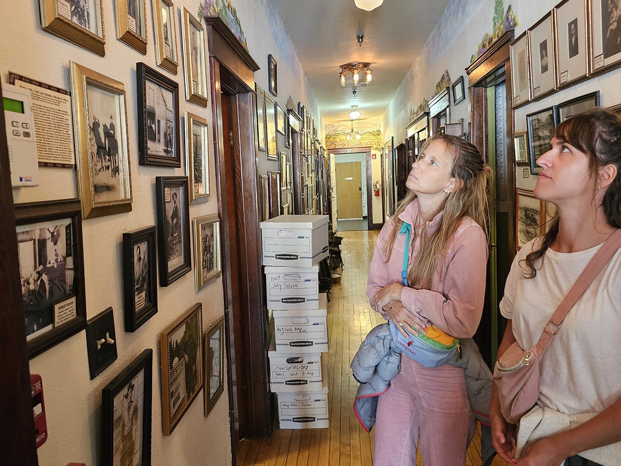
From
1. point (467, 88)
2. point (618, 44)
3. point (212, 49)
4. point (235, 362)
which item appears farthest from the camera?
point (467, 88)

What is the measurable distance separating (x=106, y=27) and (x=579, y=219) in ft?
4.20

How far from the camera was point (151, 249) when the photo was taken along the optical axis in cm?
140

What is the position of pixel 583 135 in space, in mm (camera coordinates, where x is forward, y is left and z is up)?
(1309, -688, 247)

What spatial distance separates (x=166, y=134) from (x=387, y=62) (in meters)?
6.07

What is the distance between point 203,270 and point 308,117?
6076mm

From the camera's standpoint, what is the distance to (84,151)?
40.3 inches

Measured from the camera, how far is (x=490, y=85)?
3695mm

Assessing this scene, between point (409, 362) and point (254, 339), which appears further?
point (254, 339)

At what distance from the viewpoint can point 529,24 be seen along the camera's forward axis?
271cm

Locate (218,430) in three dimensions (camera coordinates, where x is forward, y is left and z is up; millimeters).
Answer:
(2194, 414, -886)

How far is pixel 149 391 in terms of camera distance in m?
1.36

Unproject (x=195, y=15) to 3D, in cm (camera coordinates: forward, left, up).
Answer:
(200, 47, 89)

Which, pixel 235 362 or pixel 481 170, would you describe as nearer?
pixel 481 170

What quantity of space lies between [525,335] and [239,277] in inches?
77.0

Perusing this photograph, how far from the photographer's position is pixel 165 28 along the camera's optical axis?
1.60 m

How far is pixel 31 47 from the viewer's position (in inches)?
34.4

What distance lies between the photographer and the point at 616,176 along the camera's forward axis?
128 centimetres

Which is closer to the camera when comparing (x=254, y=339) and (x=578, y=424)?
(x=578, y=424)

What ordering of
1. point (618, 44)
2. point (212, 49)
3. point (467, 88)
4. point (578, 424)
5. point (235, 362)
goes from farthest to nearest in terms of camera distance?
point (467, 88), point (235, 362), point (212, 49), point (618, 44), point (578, 424)

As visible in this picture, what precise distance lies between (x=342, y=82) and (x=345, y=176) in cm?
1021

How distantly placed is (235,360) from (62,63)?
2.20 metres

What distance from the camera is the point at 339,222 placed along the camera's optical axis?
1749 cm
